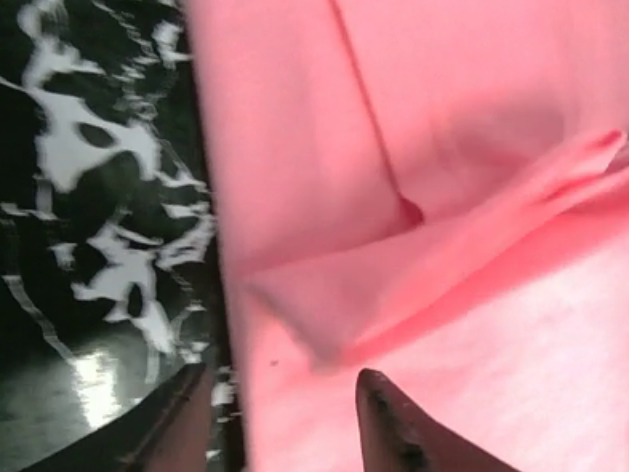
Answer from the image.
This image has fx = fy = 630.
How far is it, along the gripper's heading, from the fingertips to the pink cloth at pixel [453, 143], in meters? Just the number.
0.074
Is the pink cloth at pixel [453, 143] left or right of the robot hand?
right
